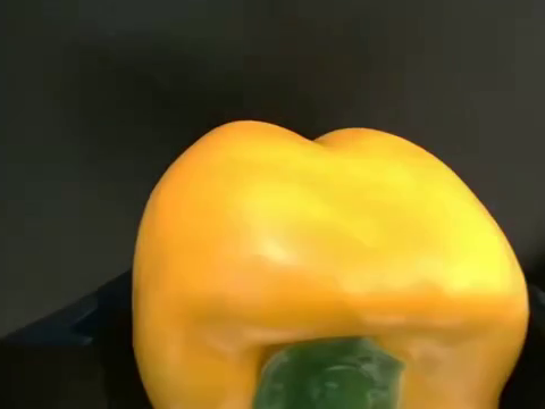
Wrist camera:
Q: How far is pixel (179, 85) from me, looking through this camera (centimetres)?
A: 13.7 centimetres
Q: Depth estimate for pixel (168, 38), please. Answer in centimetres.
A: 12.8 centimetres
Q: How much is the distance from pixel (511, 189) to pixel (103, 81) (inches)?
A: 7.3 inches
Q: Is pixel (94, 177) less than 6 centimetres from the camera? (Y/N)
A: N
